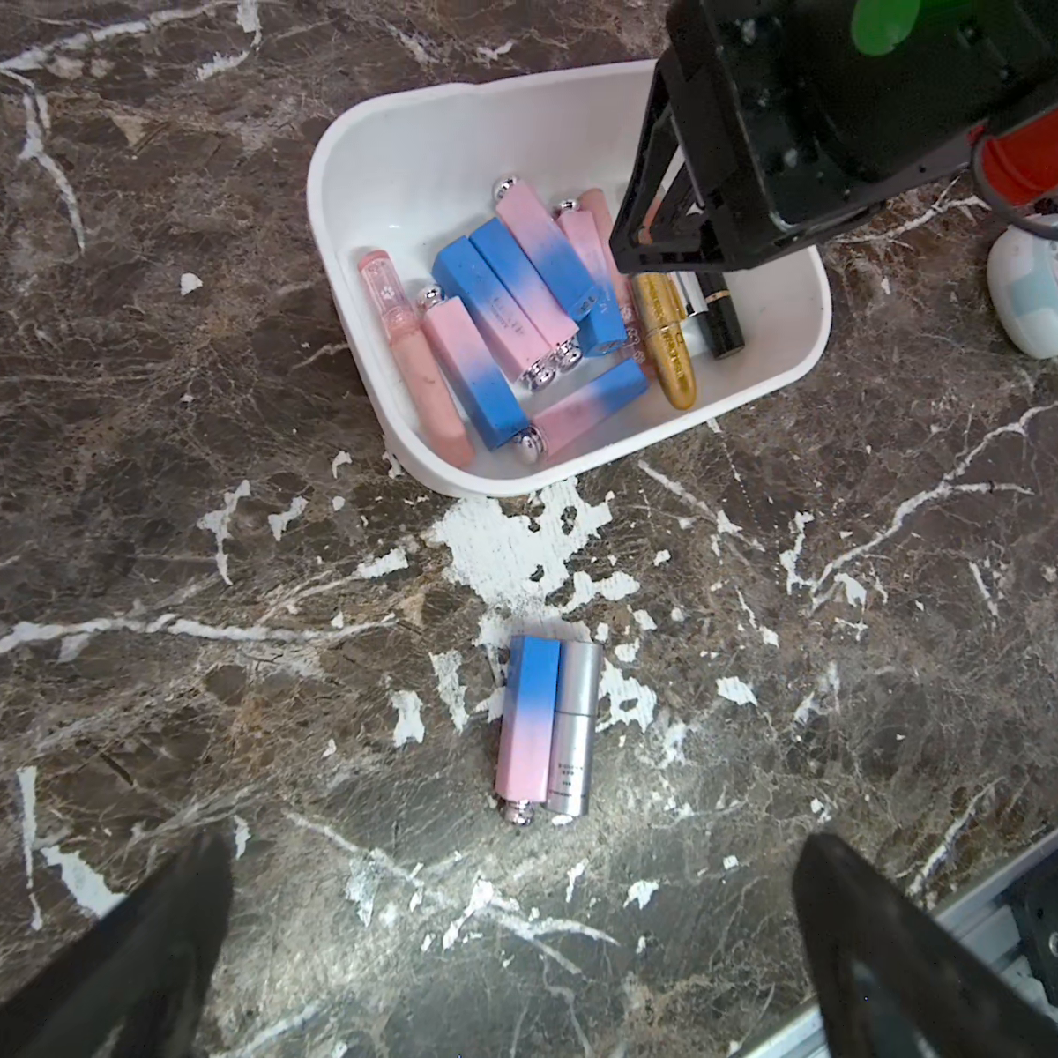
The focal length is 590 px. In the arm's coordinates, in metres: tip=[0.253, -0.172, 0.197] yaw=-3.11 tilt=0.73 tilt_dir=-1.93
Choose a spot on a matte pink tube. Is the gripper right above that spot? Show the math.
Matte pink tube: pixel (442, 424)
Going straight down, the gripper lands at: (377, 726)
Offset right in the picture: about 0.022 m
Offset up in the picture: about 0.131 m
Picture right, in the arm's axes = (cos(yaw), sin(yaw)) = (cos(-3.11), sin(-3.11)) = (-1.000, -0.032)
Picture up, in the arm's axes = (-sin(yaw), cos(yaw)) = (0.032, -1.000)
Move = offset right * picture right + offset up * picture up = 0.022 * (-1.000, -0.032) + 0.131 * (0.032, -1.000) = (-0.018, -0.132) m
New position = tip + move = (0.253, -0.172) + (-0.018, -0.132) = (0.235, -0.304) m
Distance to move = sqrt((-0.018)^2 + (-0.132)^2) = 0.133 m
Lined up (within 0.02 m)? 0.133 >= 0.02, so no
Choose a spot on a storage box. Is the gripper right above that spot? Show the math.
Storage box: pixel (413, 160)
Going straight down, the gripper lands at: (377, 726)
Offset right in the picture: about 0.001 m
Offset up in the picture: about 0.241 m
Picture right, in the arm's axes = (cos(yaw), sin(yaw)) = (cos(-3.11), sin(-3.11)) = (-1.000, -0.032)
Picture up, in the arm's axes = (-sin(yaw), cos(yaw)) = (0.032, -1.000)
Move = offset right * picture right + offset up * picture up = 0.001 * (-1.000, -0.032) + 0.241 * (0.032, -1.000) = (0.007, -0.241) m
New position = tip + move = (0.253, -0.172) + (0.007, -0.241) = (0.260, -0.413) m
Distance to move = sqrt(0.007^2 + (-0.241)^2) = 0.241 m
Lined up (within 0.02 m)? 0.241 >= 0.02, so no
